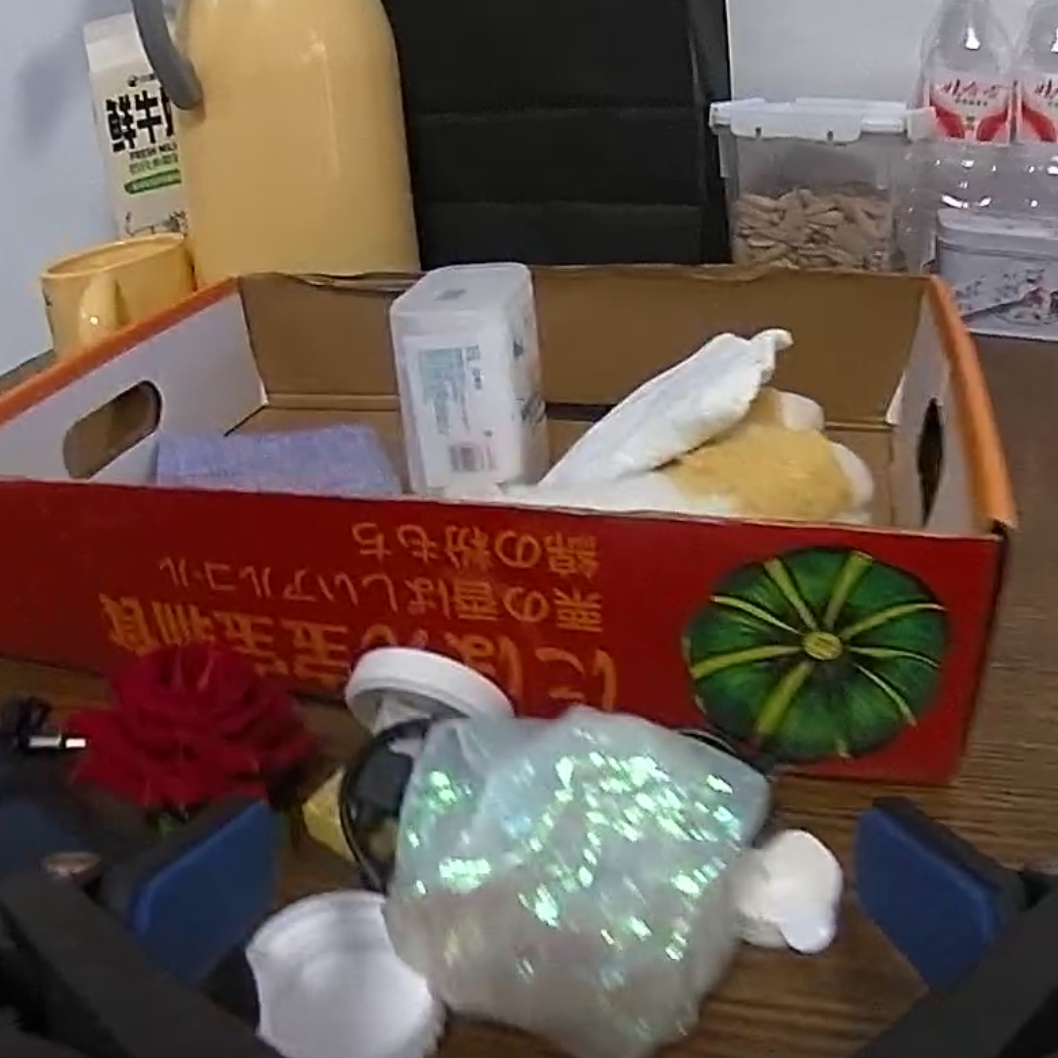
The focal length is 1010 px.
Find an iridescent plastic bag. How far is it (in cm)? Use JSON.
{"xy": [564, 855], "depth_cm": 15.8}
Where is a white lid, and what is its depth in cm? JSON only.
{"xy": [963, 229], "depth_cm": 53.4}
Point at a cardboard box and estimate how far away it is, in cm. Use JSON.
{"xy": [828, 646], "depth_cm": 22.0}
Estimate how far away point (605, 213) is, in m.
0.615
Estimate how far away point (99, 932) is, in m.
0.075
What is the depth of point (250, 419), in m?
0.486
